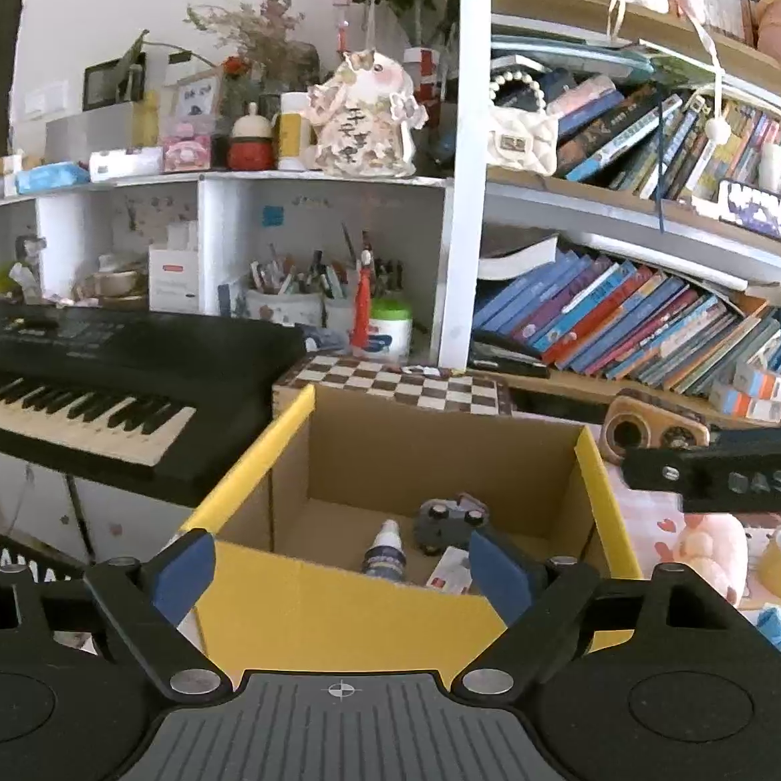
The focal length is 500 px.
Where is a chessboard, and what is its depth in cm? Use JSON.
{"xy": [440, 389], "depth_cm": 60.1}
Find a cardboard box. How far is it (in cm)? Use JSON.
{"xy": [343, 461], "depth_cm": 43.3}
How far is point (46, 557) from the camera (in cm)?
82.0
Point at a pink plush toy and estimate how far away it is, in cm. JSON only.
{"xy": [711, 543], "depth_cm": 30.6}
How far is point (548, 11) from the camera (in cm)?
49.4
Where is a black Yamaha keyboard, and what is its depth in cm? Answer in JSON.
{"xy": [150, 404], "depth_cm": 58.8}
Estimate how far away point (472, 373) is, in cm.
66.1
